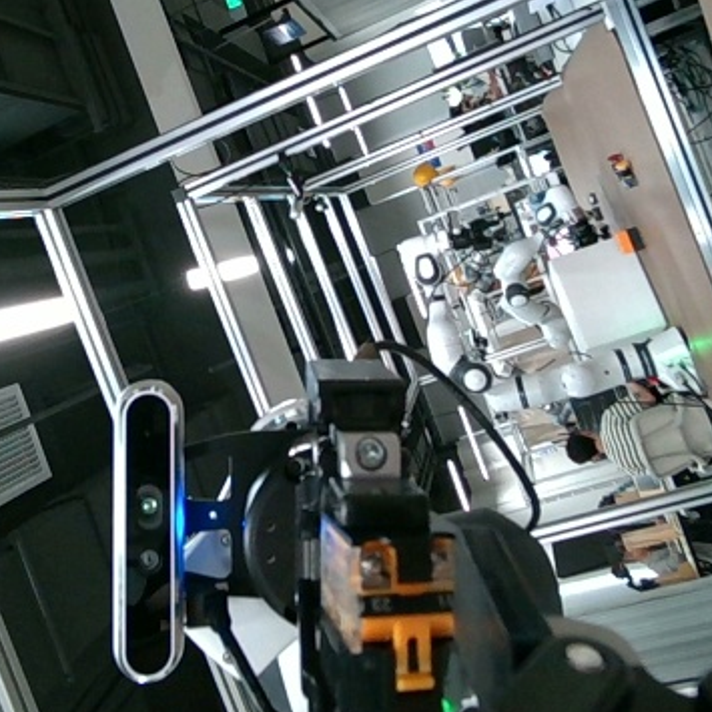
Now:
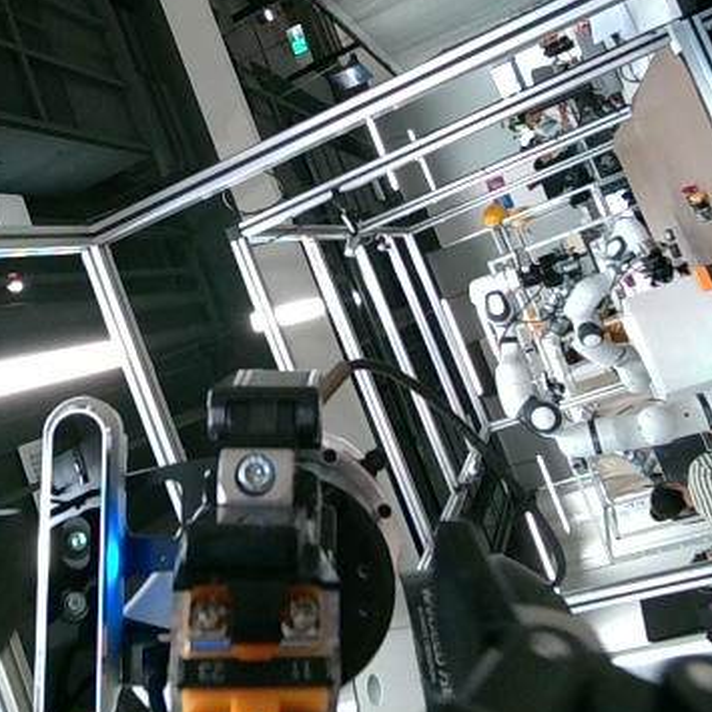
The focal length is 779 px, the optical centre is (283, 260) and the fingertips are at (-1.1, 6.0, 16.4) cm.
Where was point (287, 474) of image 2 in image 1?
[396, 453]
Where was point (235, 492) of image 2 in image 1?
[357, 468]
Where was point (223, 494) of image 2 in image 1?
[347, 469]
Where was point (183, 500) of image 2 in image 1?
[233, 468]
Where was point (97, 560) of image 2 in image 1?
[168, 522]
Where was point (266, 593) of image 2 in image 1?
[417, 546]
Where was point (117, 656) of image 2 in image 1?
[184, 603]
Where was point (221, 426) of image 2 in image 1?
[329, 412]
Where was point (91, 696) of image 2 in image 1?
[171, 636]
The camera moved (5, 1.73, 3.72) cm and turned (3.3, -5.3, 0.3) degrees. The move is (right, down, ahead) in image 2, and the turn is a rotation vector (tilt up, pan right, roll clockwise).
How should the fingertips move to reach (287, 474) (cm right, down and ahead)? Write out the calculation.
Match in image 1: (396, 453)
Lens distortion: small
With the camera's turn undone = (396, 453) rotated by (-3.3, 5.3, -0.3) degrees = (474, 505)
Shift in x = 474 − 287 = 187 px
Pixels from centre = 474 − 283 = 191 px
Depth = (focal length × move right − pixels from centre × move ahead) ÷ shift = (779 × 5 − 191 × 3.72) ÷ 187 = (3895 − 710.52) ÷ 187 = 3184.48 ÷ 187 = 17.0 cm
Right of the camera = (x − centre x) × depth ÷ focal length = (287 − 283) × 17.0 ÷ 779 = 0.1 cm
Down from the camera = (y − centre y) × depth ÷ focal length = (474 − 260) × 17.0 ÷ 779 = 4.7 cm
From the fingertips = (right, down, depth) − fingertips = (0.1, 4.7, 17.0) − (-1.1, 6.0, 16.4) = (1.2, -1.3, 0.6) cm
Between the fingers? maybe
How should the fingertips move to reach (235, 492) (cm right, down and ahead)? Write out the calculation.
Match in image 1: (357, 468)
Lens distortion: small
With the camera's turn undone = (357, 468) rotated by (-3.3, 5.3, -0.3) degrees = (434, 519)
Shift in x = 434 − 235 = 199 px
Pixels from centre = 434 − 283 = 151 px
Depth = (focal length × move right − pixels from centre × move ahead) ÷ shift = (779 × 5 − 151 × 3.72) ÷ 199 = (3895 − 561.72) ÷ 199 = 3333.28 ÷ 199 = 16.8 cm
Right of the camera = (x − centre x) × depth ÷ focal length = (235 − 283) × 16.8 ÷ 779 = -1.0 cm
Down from the camera = (y − centre y) × depth ÷ focal length = (492 − 260) × 16.8 ÷ 779 = 5.0 cm
From the fingertips = (right, down, depth) − fingertips = (-1.0, 5.0, 16.8) − (-1.1, 6.0, 16.4) = (0.1, -1.0, 0.4) cm
Between the fingers? maybe
